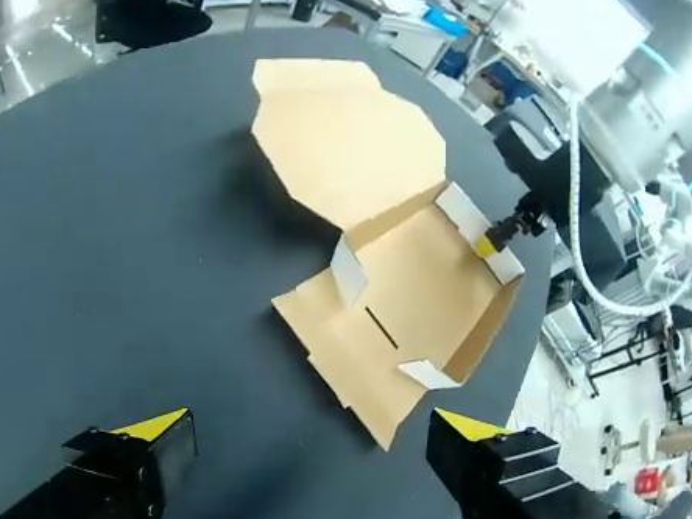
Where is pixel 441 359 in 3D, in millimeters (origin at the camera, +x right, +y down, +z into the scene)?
(92, 91, 291)

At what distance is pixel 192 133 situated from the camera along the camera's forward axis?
12.09 inches

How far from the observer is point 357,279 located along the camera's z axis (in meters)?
0.26

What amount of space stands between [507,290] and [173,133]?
16.27 inches

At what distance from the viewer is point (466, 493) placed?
0.07 metres

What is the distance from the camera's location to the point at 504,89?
323.1 cm

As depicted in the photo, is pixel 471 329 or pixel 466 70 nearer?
pixel 471 329

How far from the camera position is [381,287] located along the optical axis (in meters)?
0.30

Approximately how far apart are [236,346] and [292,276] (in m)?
0.08

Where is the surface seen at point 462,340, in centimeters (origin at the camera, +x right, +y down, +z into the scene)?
(12.0, 7.9, 31.3)

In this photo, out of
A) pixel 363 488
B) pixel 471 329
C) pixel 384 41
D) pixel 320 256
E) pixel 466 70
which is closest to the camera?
pixel 363 488

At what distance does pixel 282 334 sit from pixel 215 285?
6.3 cm

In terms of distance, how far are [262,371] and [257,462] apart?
65mm

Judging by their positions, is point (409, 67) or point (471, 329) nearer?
point (471, 329)

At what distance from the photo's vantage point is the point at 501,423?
287 mm

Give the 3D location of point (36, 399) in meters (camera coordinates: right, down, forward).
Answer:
(-0.207, 0.087, 0.130)

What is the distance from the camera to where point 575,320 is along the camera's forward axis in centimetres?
139.9

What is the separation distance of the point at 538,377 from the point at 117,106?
1.94 metres

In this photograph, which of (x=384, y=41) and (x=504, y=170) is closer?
(x=504, y=170)

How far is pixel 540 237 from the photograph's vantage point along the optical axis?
52.9 centimetres

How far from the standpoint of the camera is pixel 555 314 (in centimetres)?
147.1

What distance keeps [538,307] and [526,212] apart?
18.7 cm

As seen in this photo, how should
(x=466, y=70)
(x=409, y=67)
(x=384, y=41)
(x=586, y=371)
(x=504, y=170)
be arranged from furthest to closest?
(x=466, y=70) > (x=384, y=41) > (x=586, y=371) > (x=409, y=67) > (x=504, y=170)
